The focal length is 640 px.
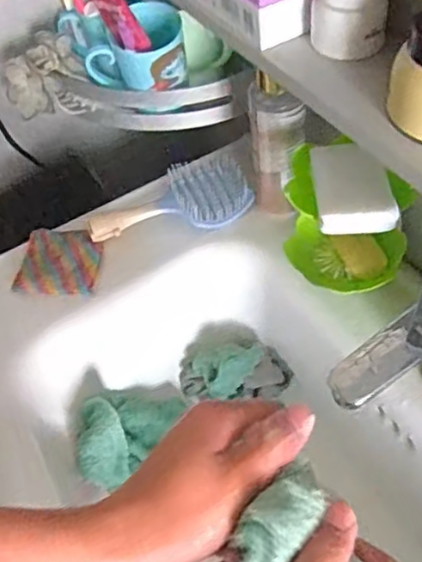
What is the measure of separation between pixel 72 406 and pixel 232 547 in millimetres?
374

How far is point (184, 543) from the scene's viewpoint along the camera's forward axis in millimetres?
344

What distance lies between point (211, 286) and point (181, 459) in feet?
1.23

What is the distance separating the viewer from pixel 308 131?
630 mm

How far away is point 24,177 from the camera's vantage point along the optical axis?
86.2 centimetres

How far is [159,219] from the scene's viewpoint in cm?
72.3

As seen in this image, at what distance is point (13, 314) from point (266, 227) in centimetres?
28.8

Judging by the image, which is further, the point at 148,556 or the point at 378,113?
the point at 378,113

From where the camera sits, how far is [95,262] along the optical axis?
706 millimetres

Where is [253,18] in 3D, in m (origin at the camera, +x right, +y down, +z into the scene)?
(0.033, -0.203, 0.473)

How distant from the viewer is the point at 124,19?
2.010ft

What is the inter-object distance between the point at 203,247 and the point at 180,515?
395 mm

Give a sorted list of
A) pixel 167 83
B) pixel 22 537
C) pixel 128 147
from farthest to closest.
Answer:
1. pixel 128 147
2. pixel 167 83
3. pixel 22 537

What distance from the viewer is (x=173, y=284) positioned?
70.2 centimetres

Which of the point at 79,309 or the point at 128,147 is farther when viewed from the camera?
the point at 128,147

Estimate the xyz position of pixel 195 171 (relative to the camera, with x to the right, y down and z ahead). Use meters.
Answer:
(-0.019, -0.133, 0.763)

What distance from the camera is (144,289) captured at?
69.3cm

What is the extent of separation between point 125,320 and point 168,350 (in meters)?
0.06

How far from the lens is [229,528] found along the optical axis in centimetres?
34.6

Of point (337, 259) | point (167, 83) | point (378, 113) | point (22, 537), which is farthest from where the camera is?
point (167, 83)

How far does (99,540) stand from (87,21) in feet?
1.82

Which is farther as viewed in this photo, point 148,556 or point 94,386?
point 94,386

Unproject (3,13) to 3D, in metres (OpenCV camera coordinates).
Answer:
(-0.242, -0.311, 0.723)
